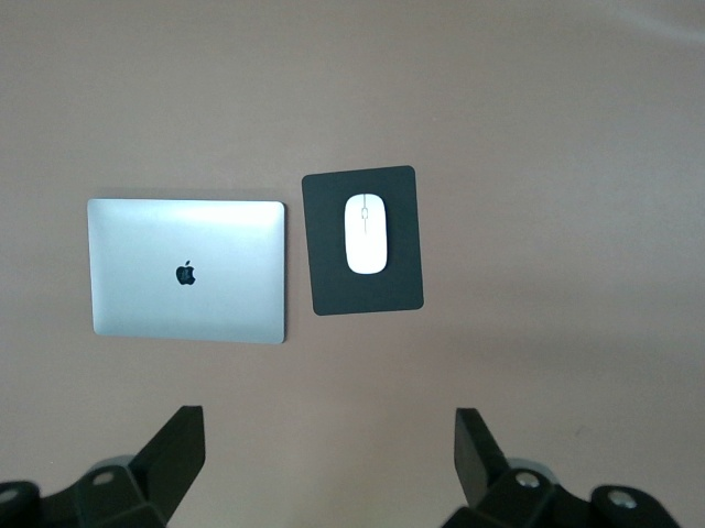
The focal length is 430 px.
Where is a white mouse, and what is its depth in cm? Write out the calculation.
Position in the image: (366, 217)
Endpoints: (364, 194), (367, 273)
Apparent span = √((367 − 364)² + (273 − 194)²) = 79 px
Physical span ≈ 11.3 cm
Distance from the camera = focal length × physical span ÷ apparent span = 430 × 11.3 ÷ 79 = 61.5 cm
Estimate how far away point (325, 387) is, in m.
0.66
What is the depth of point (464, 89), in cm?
59.4
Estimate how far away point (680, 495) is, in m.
0.63
